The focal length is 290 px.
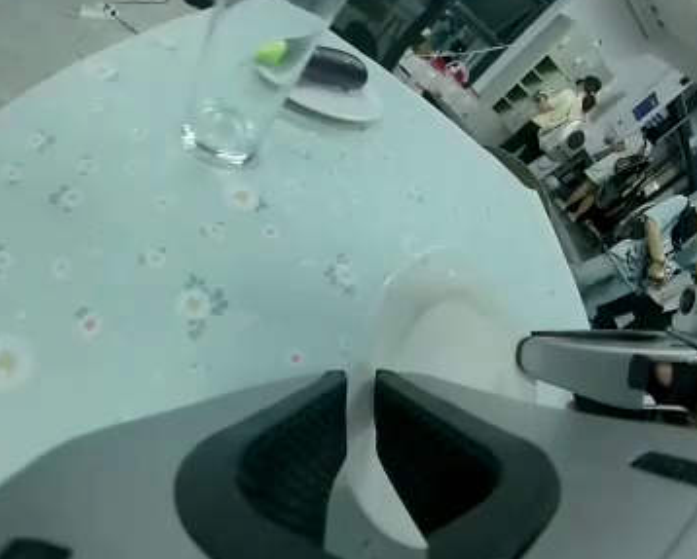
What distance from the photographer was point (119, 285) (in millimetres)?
114

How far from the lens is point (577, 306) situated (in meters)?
0.435

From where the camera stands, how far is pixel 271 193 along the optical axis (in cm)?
18.6

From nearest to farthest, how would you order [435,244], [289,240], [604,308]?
1. [289,240]
2. [435,244]
3. [604,308]

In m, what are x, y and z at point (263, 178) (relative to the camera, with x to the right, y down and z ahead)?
(-0.058, -0.067, 0.188)

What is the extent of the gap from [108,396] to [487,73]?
405.9 centimetres

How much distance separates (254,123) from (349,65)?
0.202m

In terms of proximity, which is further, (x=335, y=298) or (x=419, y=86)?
(x=419, y=86)

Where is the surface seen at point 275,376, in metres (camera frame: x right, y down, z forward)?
(-0.035, 0.047, 0.140)

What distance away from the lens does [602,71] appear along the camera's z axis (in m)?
2.067

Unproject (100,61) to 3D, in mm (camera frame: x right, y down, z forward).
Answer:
(-183, -148, 139)

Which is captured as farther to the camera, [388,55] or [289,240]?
[388,55]

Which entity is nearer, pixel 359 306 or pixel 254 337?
pixel 254 337

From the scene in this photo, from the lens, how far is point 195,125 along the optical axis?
0.149m

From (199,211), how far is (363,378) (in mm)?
129

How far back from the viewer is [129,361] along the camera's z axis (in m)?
0.106

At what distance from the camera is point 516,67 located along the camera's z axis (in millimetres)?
2391

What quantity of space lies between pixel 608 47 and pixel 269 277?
176.11 inches

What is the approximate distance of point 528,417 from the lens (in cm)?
7.0

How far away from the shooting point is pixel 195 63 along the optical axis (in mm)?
193

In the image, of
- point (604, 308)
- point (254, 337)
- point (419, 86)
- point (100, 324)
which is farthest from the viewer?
point (419, 86)

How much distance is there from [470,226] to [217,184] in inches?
11.06

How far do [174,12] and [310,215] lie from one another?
2.311 metres
